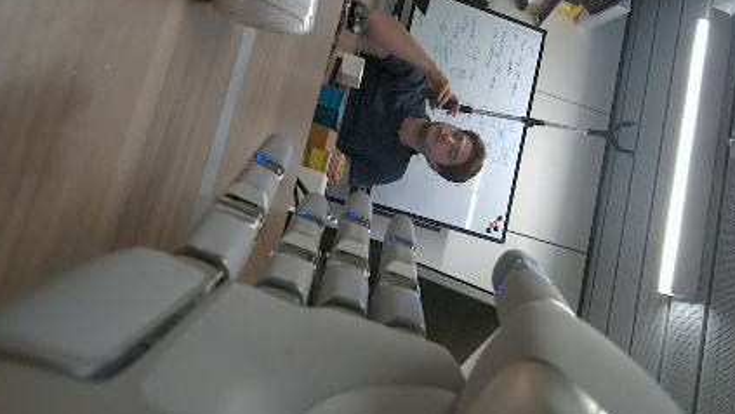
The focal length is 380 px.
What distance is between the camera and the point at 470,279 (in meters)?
2.134

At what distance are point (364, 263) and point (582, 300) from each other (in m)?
2.463

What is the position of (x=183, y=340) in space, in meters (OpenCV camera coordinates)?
(-0.028, 0.019, 0.064)

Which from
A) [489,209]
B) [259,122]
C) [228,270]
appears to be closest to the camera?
[228,270]

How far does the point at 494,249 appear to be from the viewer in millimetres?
2112

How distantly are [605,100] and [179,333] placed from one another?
9.176ft

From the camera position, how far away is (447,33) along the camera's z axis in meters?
2.132

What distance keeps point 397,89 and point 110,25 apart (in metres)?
1.360

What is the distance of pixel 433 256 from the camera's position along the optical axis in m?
2.118

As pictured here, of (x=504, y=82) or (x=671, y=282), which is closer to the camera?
(x=671, y=282)

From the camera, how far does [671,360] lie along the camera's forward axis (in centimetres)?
150.2

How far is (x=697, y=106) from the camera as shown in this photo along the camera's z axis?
154.7cm

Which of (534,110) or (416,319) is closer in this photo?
(416,319)

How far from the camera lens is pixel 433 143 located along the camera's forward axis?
140.2cm

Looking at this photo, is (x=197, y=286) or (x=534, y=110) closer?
(x=197, y=286)

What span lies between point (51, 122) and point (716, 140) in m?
2.182

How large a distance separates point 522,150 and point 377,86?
1.038 m

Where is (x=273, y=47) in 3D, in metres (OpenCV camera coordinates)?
(-0.070, -0.113, 0.312)

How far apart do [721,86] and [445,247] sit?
1.467 meters

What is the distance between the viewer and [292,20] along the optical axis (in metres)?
0.191

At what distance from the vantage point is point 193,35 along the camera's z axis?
199 mm

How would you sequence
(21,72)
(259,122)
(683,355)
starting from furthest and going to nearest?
(683,355)
(259,122)
(21,72)

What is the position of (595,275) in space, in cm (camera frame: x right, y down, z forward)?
(133.9, 37.2, 209.4)
